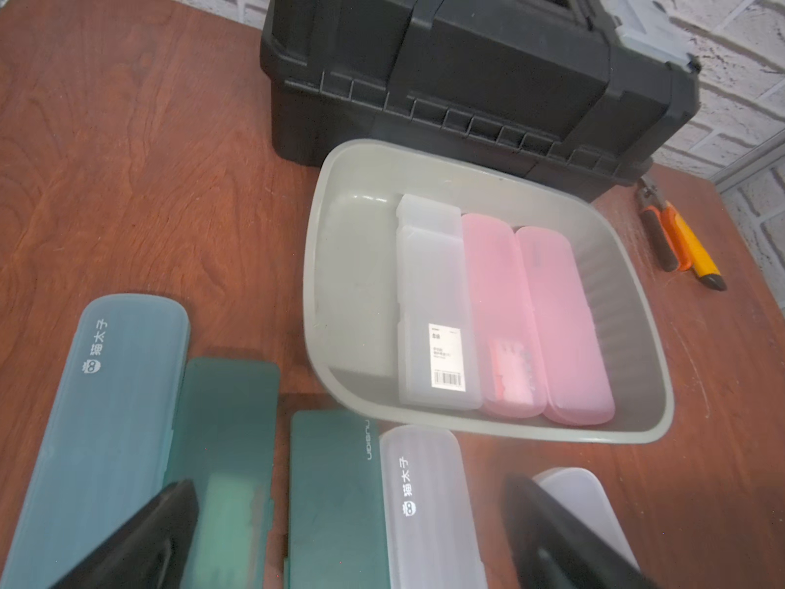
Q: Is a 80 mm forward movement of the gripper going to overshoot the light blue case at [105, 442] with the fingertips? Format: JSON
A: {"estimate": false}
Q: Which side of the frame should the light blue case at [105, 442] be slid toward to align with the gripper? Format: JSON
A: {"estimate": "right"}
Q: With respect to the light blue case at [105, 442], is the dark green case at [337, 550] on the right or the left as seen in the photo? Format: JSON
A: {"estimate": "right"}
Q: Hey, in this wrist-cam shot, is the dark green case at [337, 550] down or up from the light blue case at [105, 442]? Format: JSON
A: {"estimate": "down"}
